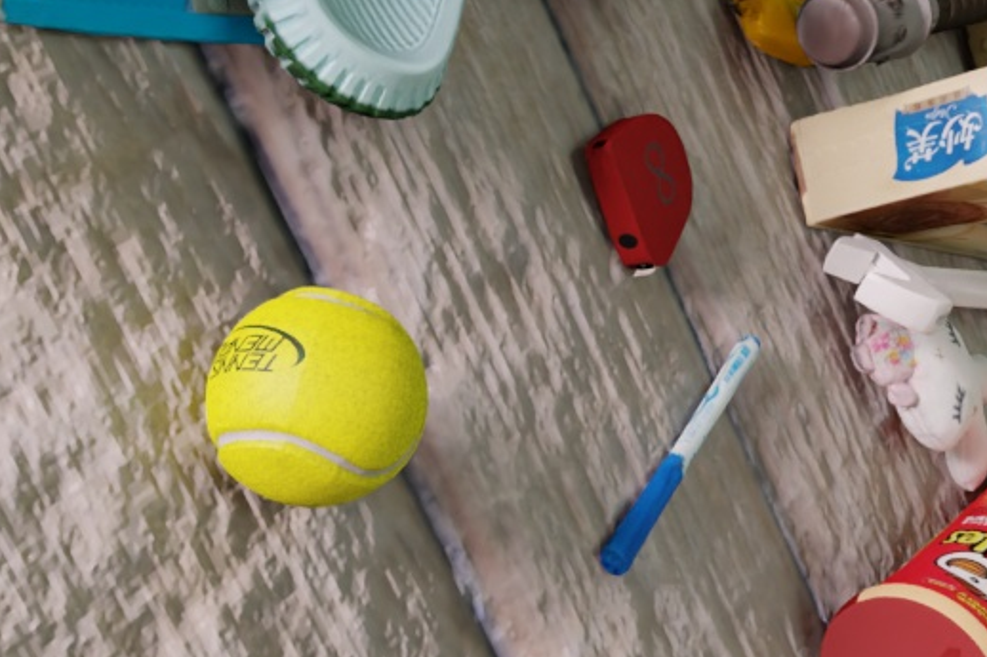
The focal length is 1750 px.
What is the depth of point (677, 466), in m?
0.701
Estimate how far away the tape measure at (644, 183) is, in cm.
71.8
